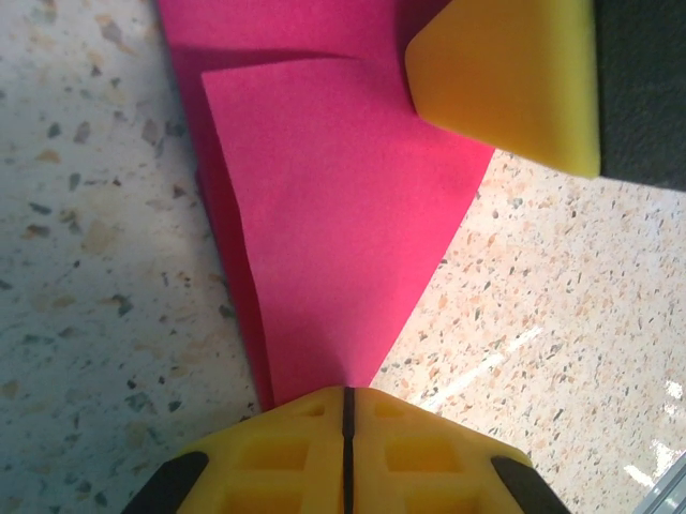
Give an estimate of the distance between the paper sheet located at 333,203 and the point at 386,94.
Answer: 2.4 cm
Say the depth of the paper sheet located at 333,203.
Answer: 8.1 cm
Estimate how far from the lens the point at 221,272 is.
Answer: 7.4 cm
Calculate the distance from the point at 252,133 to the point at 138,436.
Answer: 5.6 cm
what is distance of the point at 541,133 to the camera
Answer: 6.1 cm
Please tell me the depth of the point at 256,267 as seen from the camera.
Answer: 7.6 cm
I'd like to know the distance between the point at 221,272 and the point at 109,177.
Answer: 2.3 cm
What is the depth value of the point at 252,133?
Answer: 7.0 cm
